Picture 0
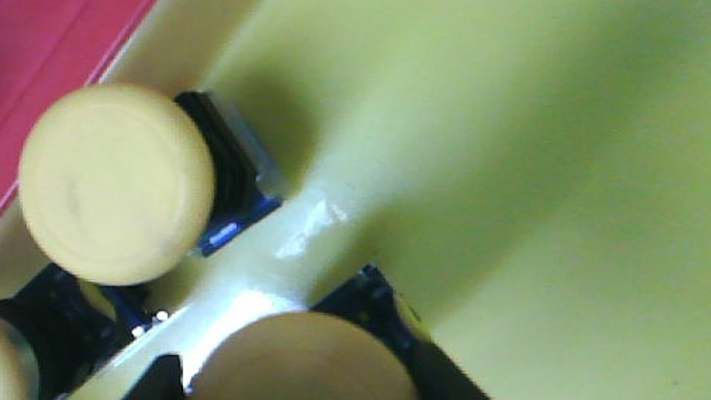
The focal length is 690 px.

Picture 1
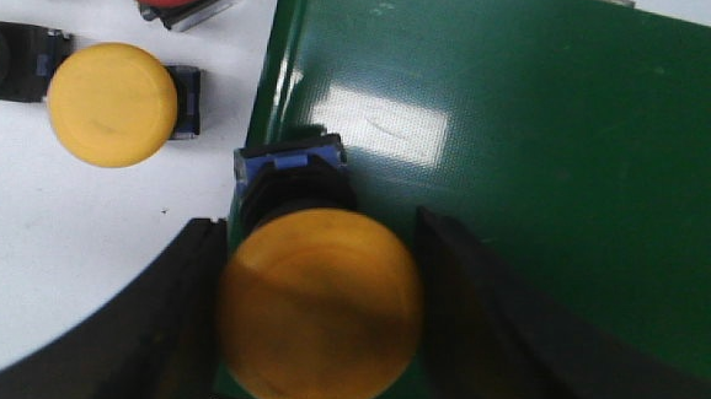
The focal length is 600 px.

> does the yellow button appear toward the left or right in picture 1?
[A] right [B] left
B
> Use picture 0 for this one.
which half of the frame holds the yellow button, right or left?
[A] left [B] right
A
